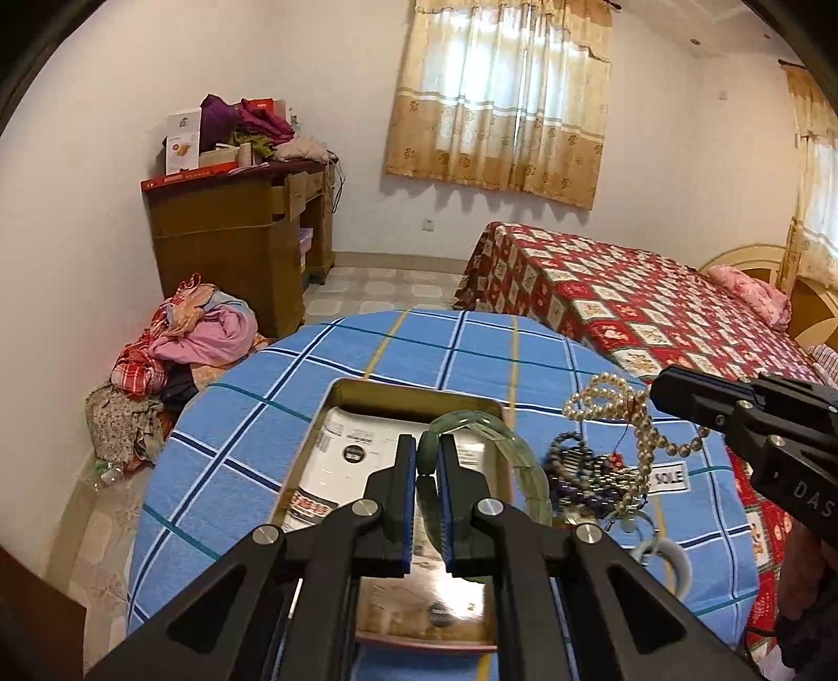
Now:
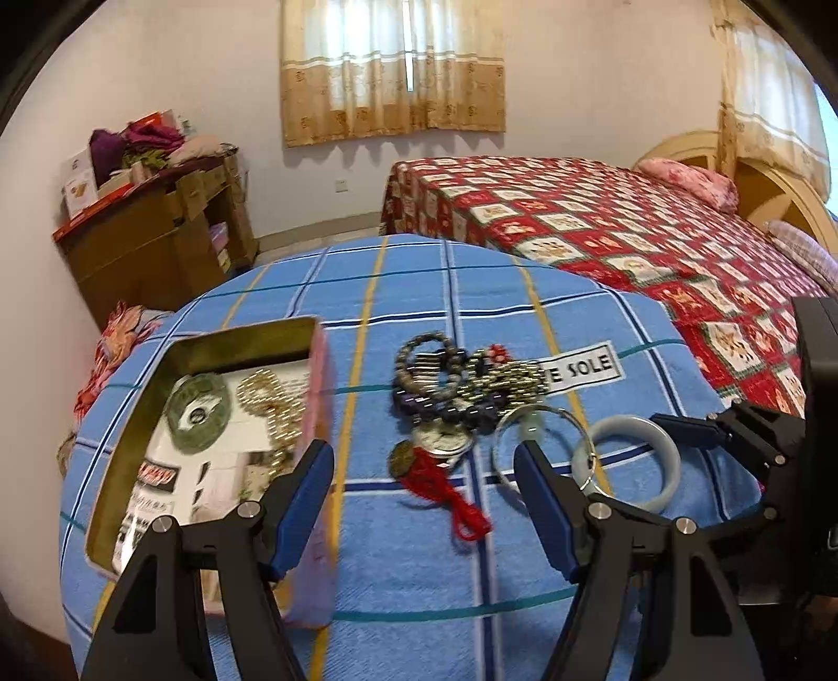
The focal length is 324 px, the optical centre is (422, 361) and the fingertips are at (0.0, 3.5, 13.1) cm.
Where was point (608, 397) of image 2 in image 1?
[677, 505]
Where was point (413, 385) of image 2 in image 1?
[568, 476]
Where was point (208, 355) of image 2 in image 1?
[366, 396]
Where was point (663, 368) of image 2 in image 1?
[715, 488]
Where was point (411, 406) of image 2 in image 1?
[565, 491]
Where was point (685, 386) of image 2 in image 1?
[726, 502]
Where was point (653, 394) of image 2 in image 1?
[706, 507]
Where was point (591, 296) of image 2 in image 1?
[676, 422]
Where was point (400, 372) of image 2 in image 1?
[557, 463]
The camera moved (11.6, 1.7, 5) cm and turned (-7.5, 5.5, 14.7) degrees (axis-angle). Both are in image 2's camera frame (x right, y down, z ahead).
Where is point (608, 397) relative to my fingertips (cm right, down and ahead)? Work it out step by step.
In image 1: (677, 505)
Lens distortion: too large to triangulate
Estimated depth ≈ 20.3 cm
Right of the camera ≈ 13.3 cm
Down from the camera ≈ 2.6 cm
Offset = (right, down, depth) - fingertips = (13.3, 2.6, 20.3) - (0.0, 3.5, 13.1) = (13.3, -0.9, 7.2) cm
Would the fingertips close on that exact spot? no
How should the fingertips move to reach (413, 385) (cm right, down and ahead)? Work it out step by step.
In image 1: (568, 476)
Lens distortion: too large to triangulate
Estimated depth ≈ 19.9 cm
Right of the camera = (x - centre x) · depth / focal length = (413 - 422) · 19.9 / 324 = -0.6 cm
Down from the camera = (y - centre y) · depth / focal length = (385 - 361) · 19.9 / 324 = 1.5 cm
Offset = (right, down, depth) - fingertips = (-0.6, 1.5, 19.9) - (0.0, 3.5, 13.1) = (-0.6, -2.0, 6.8) cm
Would the fingertips close on that exact spot? no
